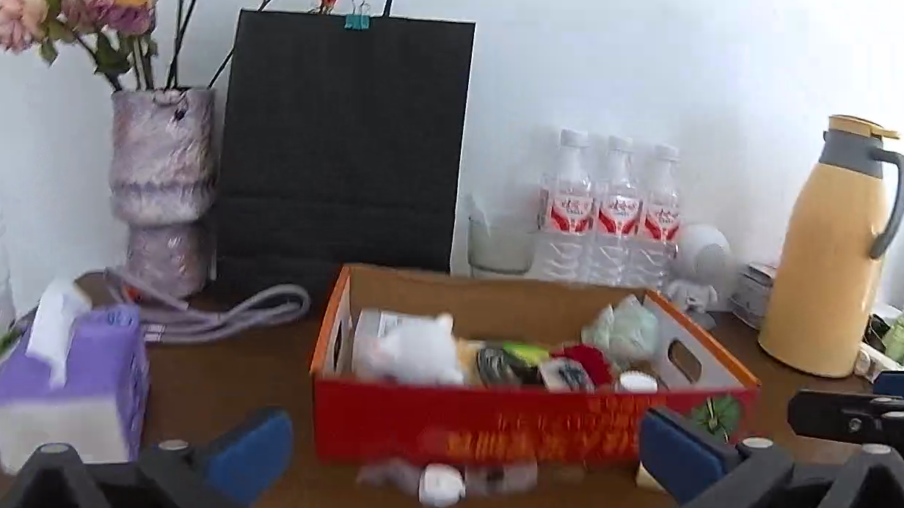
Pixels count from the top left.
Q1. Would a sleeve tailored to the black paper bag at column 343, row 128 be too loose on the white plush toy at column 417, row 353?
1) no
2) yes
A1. 2)

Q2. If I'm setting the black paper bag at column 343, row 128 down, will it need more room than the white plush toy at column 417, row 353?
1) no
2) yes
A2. 2)

